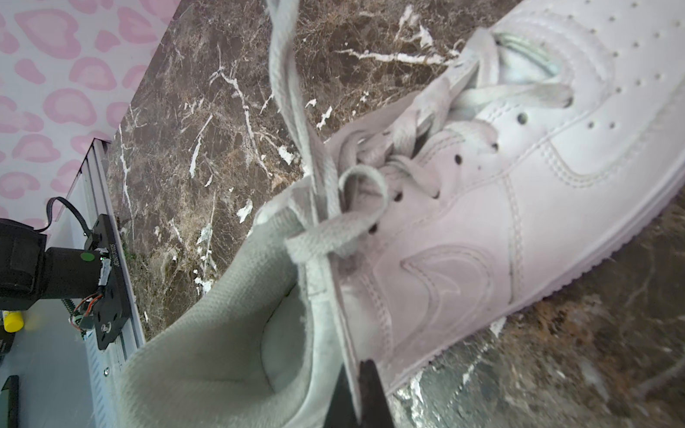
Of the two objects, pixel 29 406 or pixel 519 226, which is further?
pixel 29 406

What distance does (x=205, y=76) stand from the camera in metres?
0.397

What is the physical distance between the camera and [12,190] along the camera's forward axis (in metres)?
0.601

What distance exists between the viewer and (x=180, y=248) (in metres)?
0.351

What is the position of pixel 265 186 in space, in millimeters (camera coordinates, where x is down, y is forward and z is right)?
(-25, 282, -72)

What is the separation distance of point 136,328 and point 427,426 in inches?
14.61

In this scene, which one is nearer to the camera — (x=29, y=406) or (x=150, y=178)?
(x=150, y=178)

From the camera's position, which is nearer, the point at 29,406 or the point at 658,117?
the point at 658,117

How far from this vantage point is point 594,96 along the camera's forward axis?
9.2 cm

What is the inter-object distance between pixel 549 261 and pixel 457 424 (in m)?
0.101

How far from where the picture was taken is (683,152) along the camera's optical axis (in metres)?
0.096

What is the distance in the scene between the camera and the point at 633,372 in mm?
118

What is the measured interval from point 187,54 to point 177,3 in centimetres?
21.0

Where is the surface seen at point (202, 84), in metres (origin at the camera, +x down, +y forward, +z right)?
(-0.162, 0.399, -0.187)

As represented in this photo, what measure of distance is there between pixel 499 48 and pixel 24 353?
89.5 centimetres

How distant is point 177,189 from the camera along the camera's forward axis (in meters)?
0.383

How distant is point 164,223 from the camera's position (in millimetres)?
385

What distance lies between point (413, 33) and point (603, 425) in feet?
0.790

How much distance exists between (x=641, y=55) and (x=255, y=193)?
272 millimetres

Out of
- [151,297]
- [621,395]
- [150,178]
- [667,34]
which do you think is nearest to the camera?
[667,34]

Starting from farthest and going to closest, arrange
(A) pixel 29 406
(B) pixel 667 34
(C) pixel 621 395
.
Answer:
(A) pixel 29 406
(C) pixel 621 395
(B) pixel 667 34

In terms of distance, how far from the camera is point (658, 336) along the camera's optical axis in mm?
116

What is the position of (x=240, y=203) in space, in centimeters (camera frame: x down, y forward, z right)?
(-1.0, 30.0, -10.2)
